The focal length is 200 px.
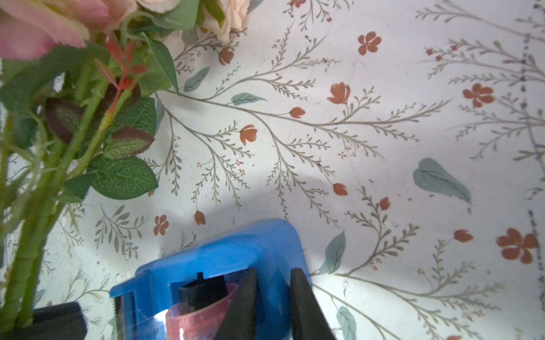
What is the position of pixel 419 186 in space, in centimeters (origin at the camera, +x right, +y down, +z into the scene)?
(9.0, 1.0, 12.1)

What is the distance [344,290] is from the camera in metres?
0.12

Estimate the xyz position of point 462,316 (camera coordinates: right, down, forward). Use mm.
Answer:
(103, 74, 107)

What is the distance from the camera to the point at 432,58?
129mm

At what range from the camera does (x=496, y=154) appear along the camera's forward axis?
4.40 inches

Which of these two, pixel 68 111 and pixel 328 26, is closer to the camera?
pixel 68 111

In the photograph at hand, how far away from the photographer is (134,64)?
0.12 metres

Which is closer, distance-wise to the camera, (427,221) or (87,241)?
(427,221)

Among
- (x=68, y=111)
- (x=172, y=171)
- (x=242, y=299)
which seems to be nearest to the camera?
(x=242, y=299)

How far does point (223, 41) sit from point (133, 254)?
19.5 centimetres

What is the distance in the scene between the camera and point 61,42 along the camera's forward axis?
0.09 metres

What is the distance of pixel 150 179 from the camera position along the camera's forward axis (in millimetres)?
135

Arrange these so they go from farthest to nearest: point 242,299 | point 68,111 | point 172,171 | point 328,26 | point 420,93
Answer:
1. point 172,171
2. point 328,26
3. point 420,93
4. point 68,111
5. point 242,299

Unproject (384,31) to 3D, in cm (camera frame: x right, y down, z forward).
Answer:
(8.1, -9.3, 14.0)

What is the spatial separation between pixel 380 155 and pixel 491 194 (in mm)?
60

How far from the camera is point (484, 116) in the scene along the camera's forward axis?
116 mm

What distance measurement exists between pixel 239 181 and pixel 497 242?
6.26 inches

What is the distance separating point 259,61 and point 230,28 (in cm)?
3.4

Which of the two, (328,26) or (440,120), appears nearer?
(440,120)

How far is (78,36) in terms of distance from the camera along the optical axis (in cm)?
9.1

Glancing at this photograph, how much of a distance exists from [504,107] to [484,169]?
37 mm

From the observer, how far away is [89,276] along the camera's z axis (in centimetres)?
18.7

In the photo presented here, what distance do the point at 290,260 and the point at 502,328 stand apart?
0.11 m
